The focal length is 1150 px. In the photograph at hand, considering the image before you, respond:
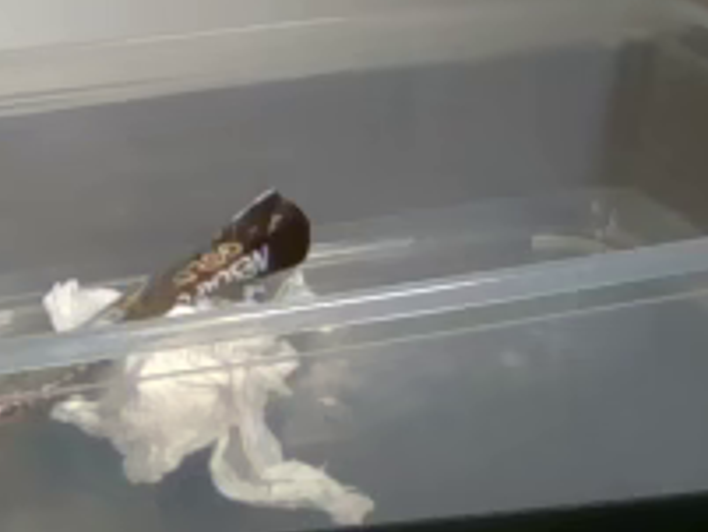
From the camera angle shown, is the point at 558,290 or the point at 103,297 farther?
the point at 103,297

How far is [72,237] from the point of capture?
44.4 centimetres

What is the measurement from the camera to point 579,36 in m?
0.489

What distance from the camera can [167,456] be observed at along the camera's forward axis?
29.3 centimetres

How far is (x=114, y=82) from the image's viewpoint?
42.1cm

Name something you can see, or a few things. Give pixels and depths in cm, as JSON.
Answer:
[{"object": "tub", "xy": [480, 146], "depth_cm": 50.2}]

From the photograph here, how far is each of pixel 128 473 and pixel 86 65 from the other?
182 millimetres

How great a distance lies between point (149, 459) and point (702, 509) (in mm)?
145

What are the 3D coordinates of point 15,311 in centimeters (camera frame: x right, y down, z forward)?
(-13.2, 1.8, 43.3)

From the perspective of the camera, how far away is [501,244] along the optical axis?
1.674ft

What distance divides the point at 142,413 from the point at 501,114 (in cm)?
26.6

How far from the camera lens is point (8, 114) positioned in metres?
0.401

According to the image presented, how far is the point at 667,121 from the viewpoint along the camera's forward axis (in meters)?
0.489

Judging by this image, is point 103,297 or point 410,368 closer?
point 410,368

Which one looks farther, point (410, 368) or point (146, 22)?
point (146, 22)

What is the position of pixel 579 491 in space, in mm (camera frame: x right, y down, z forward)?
(64, 67, 365)

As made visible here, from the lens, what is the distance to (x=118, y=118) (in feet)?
1.391

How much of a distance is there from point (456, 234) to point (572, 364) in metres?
0.192
